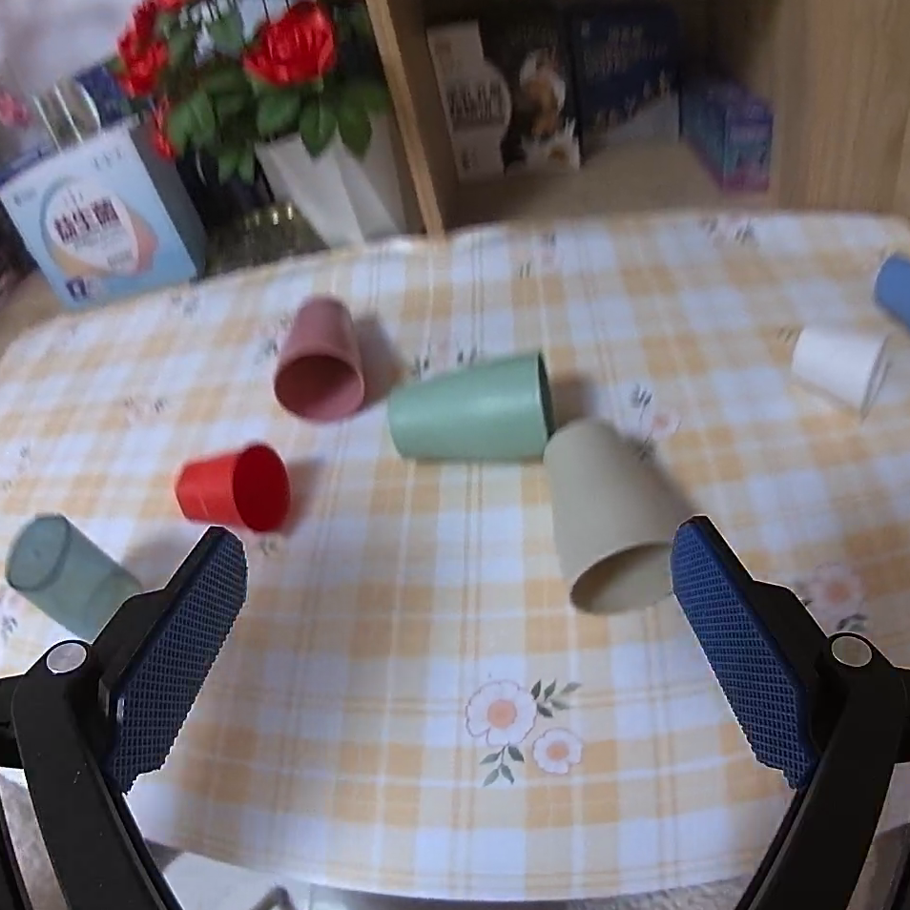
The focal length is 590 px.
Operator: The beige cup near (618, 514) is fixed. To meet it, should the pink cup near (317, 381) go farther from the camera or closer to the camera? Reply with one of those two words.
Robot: closer
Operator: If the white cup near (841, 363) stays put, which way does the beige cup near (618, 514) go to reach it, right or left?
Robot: right
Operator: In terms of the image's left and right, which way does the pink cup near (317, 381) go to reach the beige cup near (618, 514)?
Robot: right
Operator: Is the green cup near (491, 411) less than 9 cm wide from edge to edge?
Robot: yep
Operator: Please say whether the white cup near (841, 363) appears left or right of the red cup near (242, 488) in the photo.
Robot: right
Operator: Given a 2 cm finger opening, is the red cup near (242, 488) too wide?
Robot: yep
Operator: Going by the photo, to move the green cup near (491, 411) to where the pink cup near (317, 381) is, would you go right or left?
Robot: left
